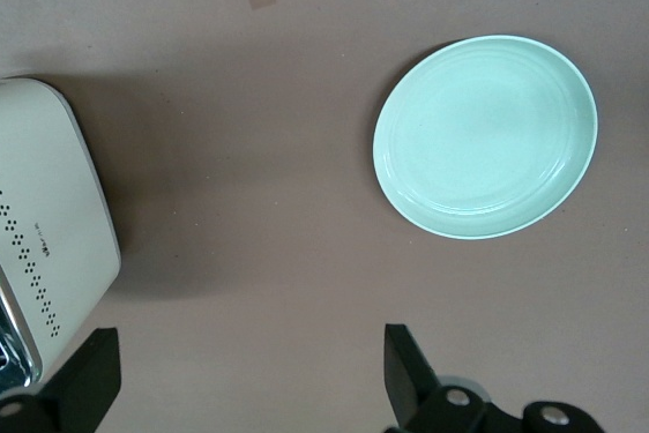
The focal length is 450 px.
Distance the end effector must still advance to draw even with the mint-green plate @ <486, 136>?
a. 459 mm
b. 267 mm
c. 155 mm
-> b
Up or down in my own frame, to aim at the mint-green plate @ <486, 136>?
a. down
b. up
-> b
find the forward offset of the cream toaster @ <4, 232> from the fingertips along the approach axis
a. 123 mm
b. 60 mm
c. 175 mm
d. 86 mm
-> c
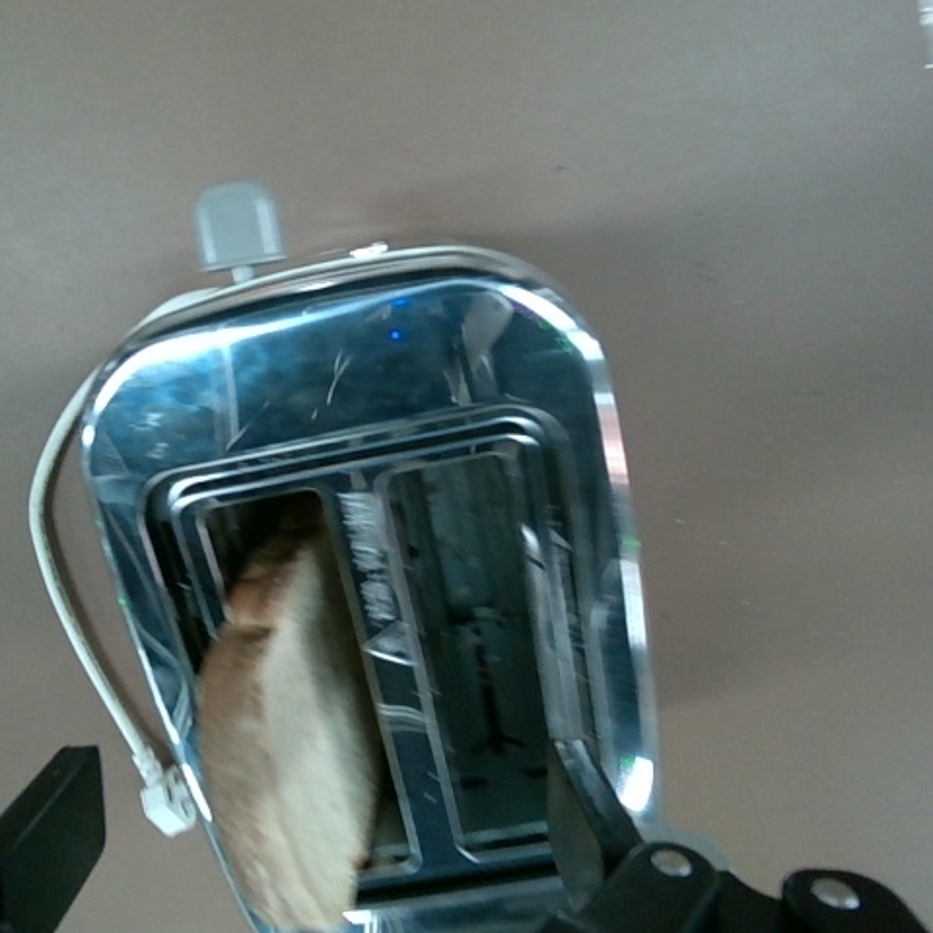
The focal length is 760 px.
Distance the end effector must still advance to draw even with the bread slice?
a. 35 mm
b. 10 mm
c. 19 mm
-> a
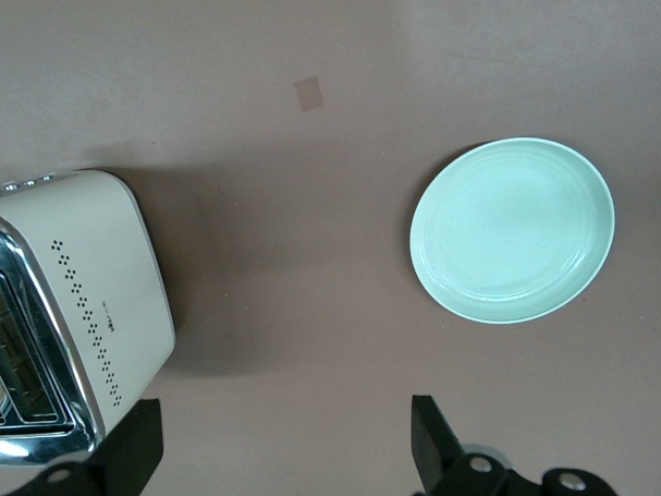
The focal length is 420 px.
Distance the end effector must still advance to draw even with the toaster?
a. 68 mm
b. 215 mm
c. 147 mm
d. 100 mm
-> b
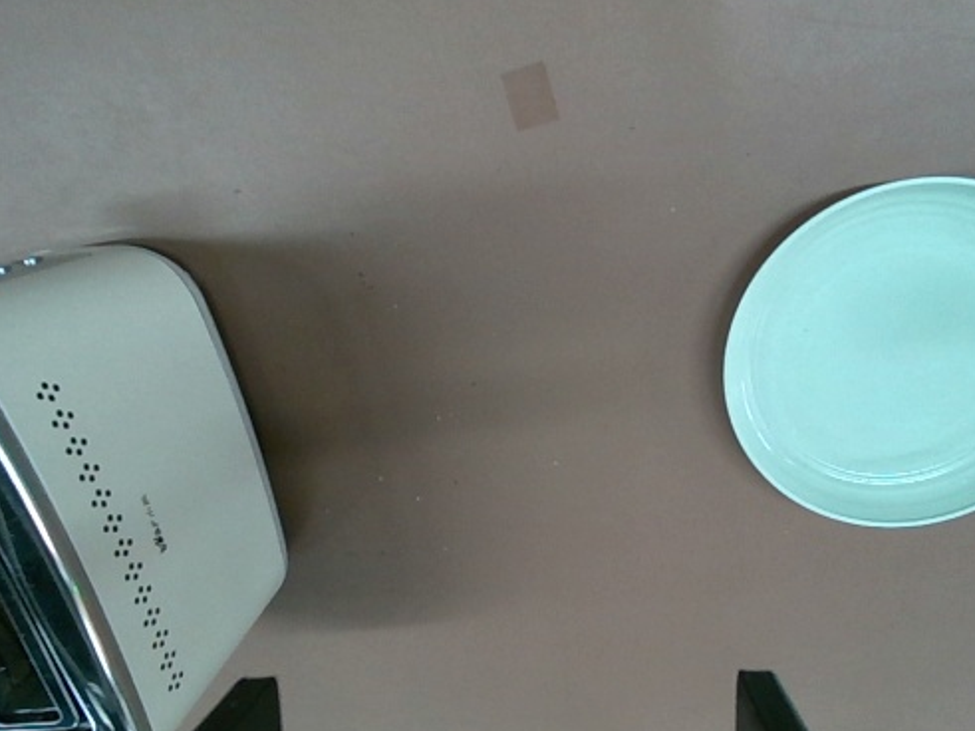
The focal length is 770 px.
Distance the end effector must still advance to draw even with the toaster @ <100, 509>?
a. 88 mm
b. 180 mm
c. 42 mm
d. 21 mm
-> b
